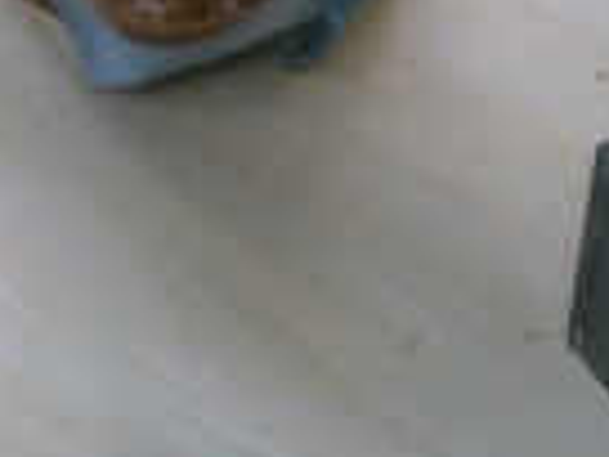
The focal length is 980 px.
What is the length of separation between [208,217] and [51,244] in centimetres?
2.7

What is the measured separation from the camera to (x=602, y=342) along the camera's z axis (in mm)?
106

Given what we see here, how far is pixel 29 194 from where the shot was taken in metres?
0.165

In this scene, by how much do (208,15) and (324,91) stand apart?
36 mm

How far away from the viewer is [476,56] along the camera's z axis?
19.7 centimetres

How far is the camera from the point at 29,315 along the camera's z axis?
15.3cm

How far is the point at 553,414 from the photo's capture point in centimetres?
15.8

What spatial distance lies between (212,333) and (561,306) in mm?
57

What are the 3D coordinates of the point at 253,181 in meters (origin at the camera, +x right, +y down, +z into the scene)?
(-0.010, -0.008, 0.174)

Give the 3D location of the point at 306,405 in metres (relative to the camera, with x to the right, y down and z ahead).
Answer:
(0.000, 0.026, 0.152)

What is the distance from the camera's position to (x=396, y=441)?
152 millimetres

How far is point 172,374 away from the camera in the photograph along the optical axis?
5.98 inches

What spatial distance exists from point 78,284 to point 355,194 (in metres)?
0.051

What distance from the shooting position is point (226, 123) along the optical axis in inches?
7.07

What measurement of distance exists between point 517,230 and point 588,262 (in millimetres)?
67

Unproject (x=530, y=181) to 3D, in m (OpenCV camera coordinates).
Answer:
(0.039, -0.009, 0.183)

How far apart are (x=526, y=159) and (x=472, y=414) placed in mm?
52

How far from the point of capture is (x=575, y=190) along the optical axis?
184 mm
